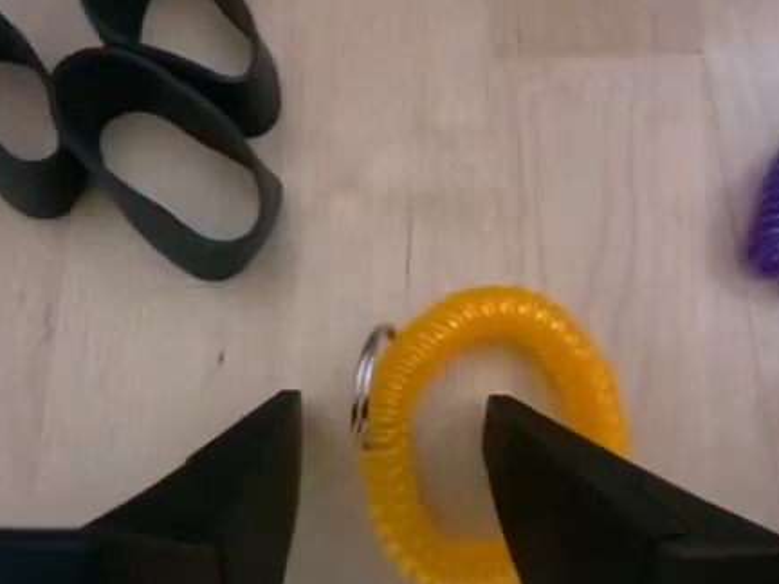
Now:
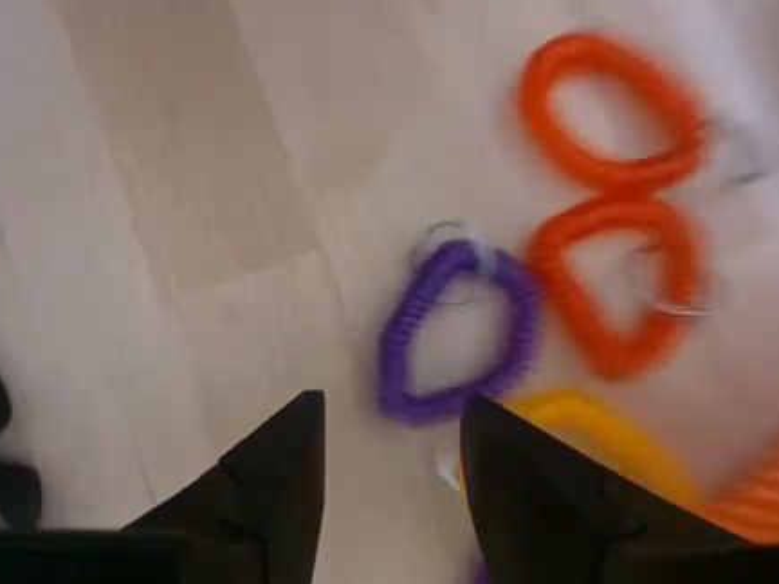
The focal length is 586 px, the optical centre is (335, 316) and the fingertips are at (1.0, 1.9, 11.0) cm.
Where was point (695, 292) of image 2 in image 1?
out of view
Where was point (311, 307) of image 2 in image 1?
[675, 120]
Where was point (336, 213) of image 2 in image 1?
[733, 30]
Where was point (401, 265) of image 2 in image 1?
out of view
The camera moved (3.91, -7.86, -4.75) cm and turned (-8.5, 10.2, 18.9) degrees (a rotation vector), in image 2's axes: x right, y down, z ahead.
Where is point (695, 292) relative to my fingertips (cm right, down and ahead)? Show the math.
In image 1: out of view, so can't triangulate
Depth ≈ 18.9 cm
Right of the camera = (x − centre x) × depth ÷ focal length = (695 − 335) × 18.9 ÷ 586 = 11.6 cm
Down from the camera = (y − centre y) × depth ÷ focal length = (292 − 316) × 18.9 ÷ 586 = -0.8 cm
Offset = (right, down, depth) − fingertips = (11.6, -0.8, 18.9) − (1.0, 1.9, 11.0) = (10.6, -2.7, 7.9) cm
If I closed now, would that point be between the fingertips? no
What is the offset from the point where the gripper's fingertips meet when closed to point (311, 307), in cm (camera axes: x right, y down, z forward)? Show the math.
In image 1: (675, 120)
Lens distortion: small
With the camera's turn undone = (675, 120) rotated by (8.5, -10.2, -18.9) degrees = (475, -48)
Disparity in y = -48 − 307 = -355 px
Pixels from centre = -48 − 316 = -364 px
Depth = (focal length × move down − pixels from centre × move ahead) ÷ disparity = (586 × (-7.86) − (-364) × (-4.75)) ÷ (-355) = (-4605.96 − 1729) ÷ (-355) = -6334.96 ÷ (-355) = 17.8 cm
Right of the camera = (x − centre x) × depth ÷ focal length = (311 − 335) × 17.8 ÷ 586 = -0.7 cm
Down from the camera = (y − centre y) × depth ÷ focal length = (307 − 316) × 17.8 ÷ 586 = -0.3 cm
Offset = (right, down, depth) − fingertips = (-0.7, -0.3, 17.8) − (1.0, 1.9, 11.0) = (-1.7, -2.2, 6.8) cm
If I closed now, would that point be between the fingertips? no
